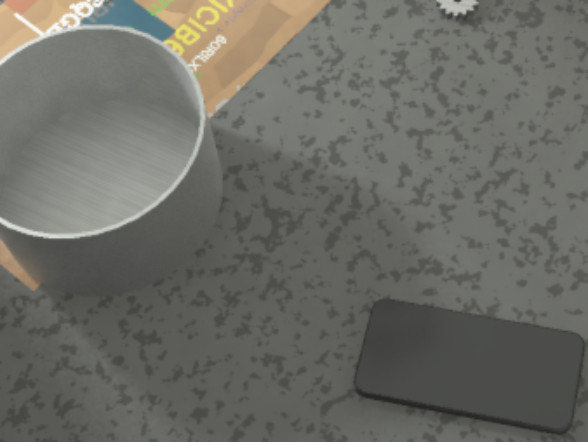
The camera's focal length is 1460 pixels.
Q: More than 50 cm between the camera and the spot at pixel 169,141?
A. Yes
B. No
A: A
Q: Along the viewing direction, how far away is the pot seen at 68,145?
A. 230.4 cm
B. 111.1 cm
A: B
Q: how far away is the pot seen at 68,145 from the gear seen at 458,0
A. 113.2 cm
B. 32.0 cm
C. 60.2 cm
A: B
